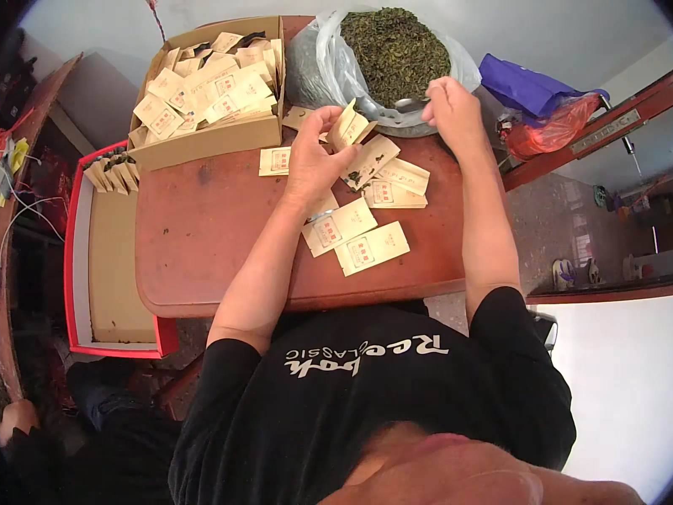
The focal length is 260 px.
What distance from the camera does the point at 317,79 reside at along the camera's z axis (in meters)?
0.370

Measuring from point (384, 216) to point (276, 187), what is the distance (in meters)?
0.183

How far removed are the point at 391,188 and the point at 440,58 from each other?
268mm

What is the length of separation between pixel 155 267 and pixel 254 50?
0.428 metres

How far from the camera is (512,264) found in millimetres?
310

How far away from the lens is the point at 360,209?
1.326ft

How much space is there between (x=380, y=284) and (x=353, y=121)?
0.836ft

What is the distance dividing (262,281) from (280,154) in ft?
0.712

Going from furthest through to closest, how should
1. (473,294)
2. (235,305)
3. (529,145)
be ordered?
(529,145) > (473,294) > (235,305)

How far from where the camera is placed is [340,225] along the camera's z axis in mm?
402

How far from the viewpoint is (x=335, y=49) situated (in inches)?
12.67

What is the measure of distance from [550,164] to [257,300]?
30.17 inches

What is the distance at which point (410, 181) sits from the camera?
415mm

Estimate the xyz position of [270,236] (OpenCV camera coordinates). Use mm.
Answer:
(-85, -20, 323)

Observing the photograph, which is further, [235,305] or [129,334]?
[129,334]

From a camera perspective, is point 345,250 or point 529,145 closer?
point 345,250

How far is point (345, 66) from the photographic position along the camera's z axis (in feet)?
1.060

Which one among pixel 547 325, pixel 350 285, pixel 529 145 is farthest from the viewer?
pixel 547 325

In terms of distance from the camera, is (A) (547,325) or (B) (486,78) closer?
(B) (486,78)

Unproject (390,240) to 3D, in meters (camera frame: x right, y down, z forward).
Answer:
(0.085, -0.019, 0.403)

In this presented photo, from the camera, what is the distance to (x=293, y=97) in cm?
41.0

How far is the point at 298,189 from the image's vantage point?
1.047 ft

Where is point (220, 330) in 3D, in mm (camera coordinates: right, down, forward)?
(-155, 105, 311)
